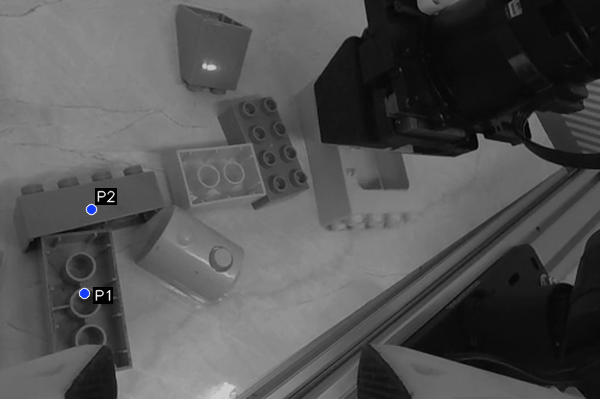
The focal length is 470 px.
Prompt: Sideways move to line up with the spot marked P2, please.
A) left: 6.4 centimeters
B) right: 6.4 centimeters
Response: A

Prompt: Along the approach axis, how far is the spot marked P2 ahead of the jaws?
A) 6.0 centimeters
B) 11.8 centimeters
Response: B

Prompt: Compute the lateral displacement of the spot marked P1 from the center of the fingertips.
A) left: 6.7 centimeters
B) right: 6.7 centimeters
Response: A

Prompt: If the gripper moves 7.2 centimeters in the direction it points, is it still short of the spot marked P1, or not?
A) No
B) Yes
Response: B

